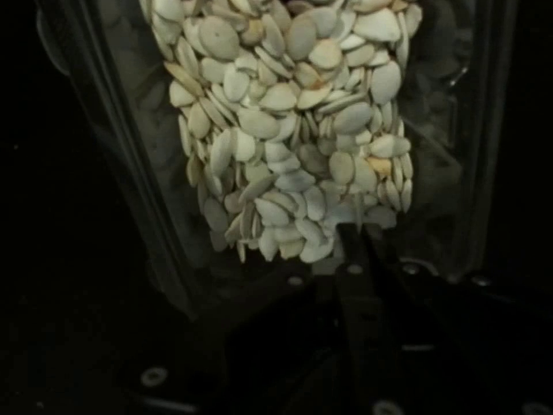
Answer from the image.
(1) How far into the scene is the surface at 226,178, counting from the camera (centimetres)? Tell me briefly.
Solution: The range from the camera to the surface at 226,178 is 17.5cm.
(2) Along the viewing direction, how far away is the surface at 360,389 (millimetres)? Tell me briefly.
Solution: The distance from the camera to the surface at 360,389 is 73mm.
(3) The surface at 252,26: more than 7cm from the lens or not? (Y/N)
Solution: Y
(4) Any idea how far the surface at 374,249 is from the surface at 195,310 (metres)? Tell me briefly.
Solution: The 3D distance between the surface at 374,249 and the surface at 195,310 comes to 0.083m.
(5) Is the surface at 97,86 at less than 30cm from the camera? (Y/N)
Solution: Y
